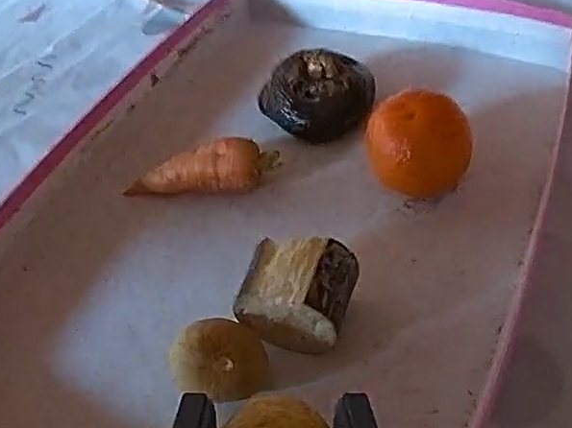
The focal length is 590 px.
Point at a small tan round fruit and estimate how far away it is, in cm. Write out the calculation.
Pixel: (219, 359)
Edges: (168, 360), (269, 360)
Size in the image = 269 − 168 = 101 px
True size ≈ 2.9 cm
Depth = focal length × true size / size in the image = 590 × 2.9 / 101 = 16.9 cm
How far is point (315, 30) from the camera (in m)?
0.31
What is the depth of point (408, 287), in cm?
19.5
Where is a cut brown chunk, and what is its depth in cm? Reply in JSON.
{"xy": [298, 292], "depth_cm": 16.5}
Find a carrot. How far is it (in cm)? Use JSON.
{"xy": [205, 170], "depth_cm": 22.6}
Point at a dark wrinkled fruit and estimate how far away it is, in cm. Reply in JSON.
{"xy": [317, 95], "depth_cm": 23.5}
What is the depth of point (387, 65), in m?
0.28
